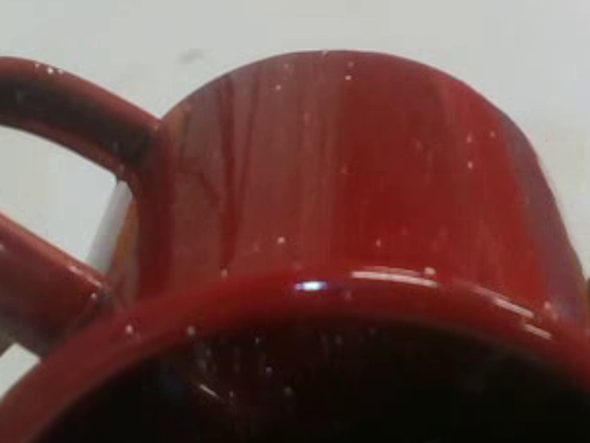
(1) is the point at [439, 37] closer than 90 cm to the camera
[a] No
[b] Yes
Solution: [b]
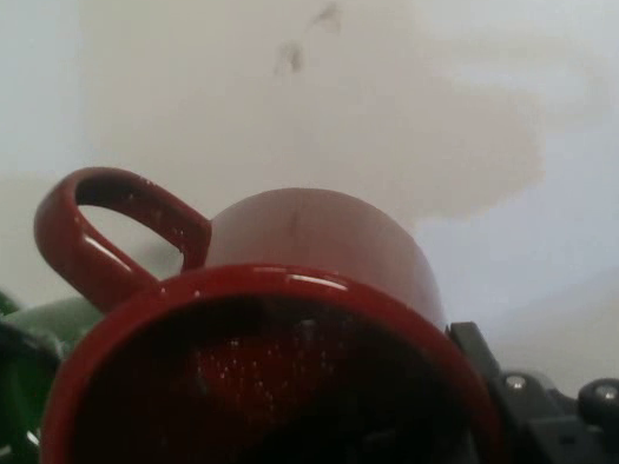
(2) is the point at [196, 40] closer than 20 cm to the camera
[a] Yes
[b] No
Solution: [b]
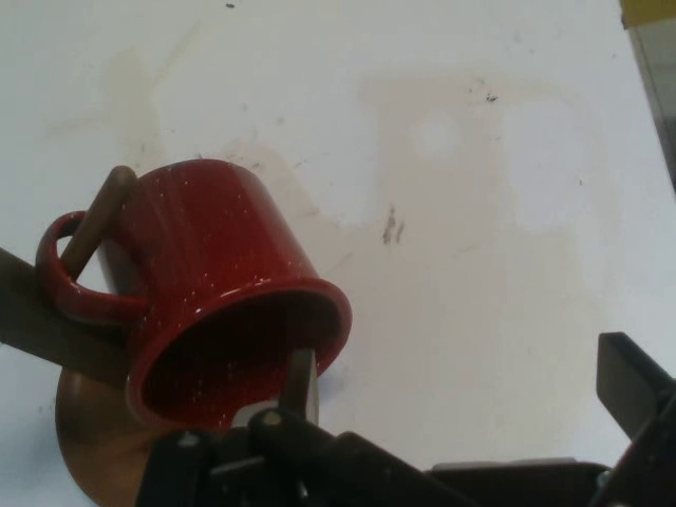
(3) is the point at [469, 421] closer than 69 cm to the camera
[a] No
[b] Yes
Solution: [b]
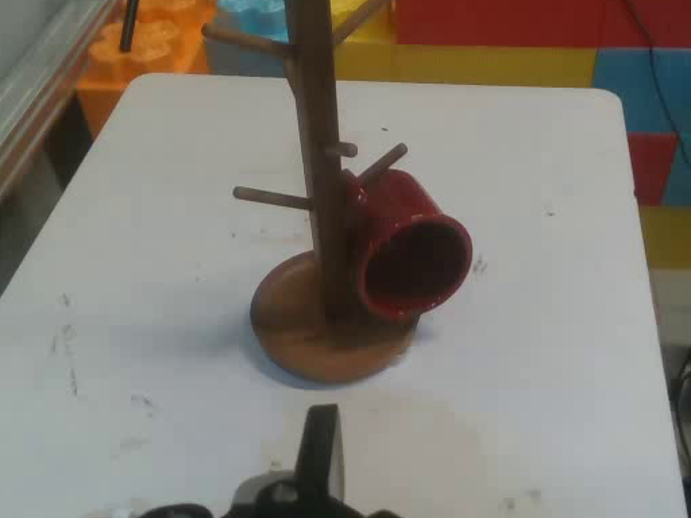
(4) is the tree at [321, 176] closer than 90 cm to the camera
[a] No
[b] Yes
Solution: [b]
